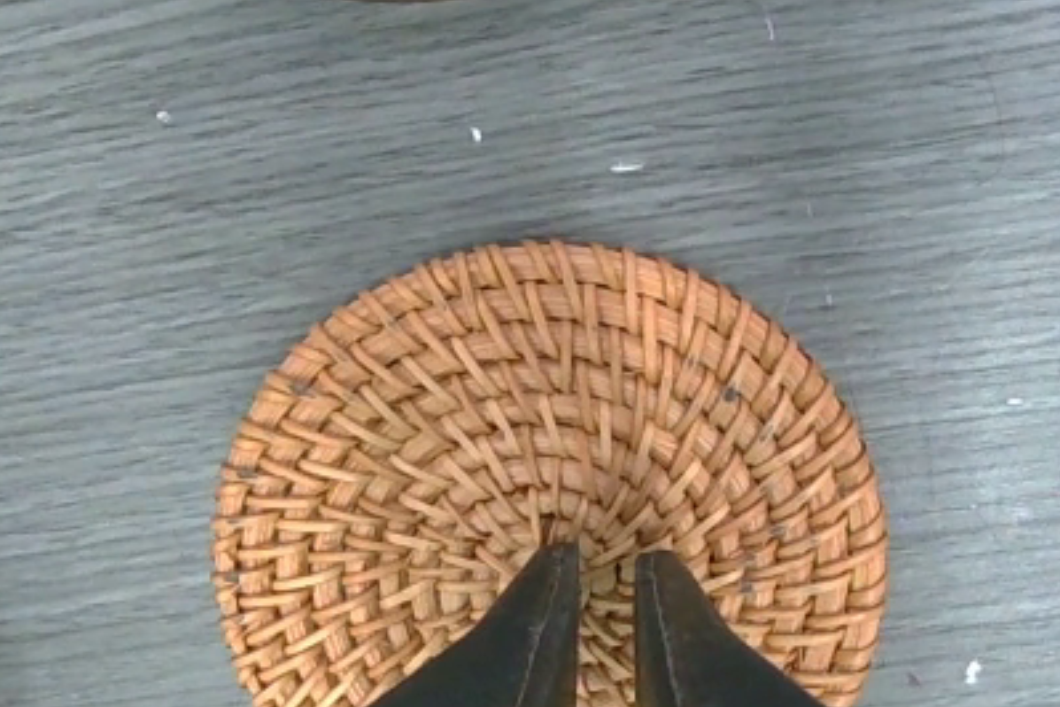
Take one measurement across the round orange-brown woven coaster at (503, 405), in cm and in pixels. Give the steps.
True size ≈ 9.6 cm
Opposite edges: (258, 393), (861, 678)
Apparent size = √((861 - 258)² + (678 - 393)²) = 667 px
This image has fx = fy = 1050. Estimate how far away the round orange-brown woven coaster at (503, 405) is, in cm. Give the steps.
Distance = focal length · true size / apparent size = 1050 · 9.6 / 667 = 15.1 cm
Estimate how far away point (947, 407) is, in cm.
15.0
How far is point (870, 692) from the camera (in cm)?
15.9
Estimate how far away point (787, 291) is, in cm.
14.8
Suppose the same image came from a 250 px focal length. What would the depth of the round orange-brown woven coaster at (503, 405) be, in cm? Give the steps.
Distance = focal length · true size / apparent size = 250 · 9.6 / 667 = 3.6 cm
